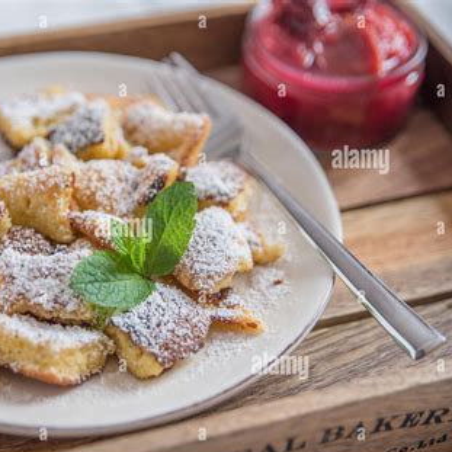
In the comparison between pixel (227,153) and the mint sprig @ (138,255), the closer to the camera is the mint sprig @ (138,255).
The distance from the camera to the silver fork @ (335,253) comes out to 64 cm.
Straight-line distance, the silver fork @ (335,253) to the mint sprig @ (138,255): 10 cm.
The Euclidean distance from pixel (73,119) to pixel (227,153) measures 8 cm.
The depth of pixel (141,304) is 60 cm.
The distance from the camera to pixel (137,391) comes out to 58 cm.
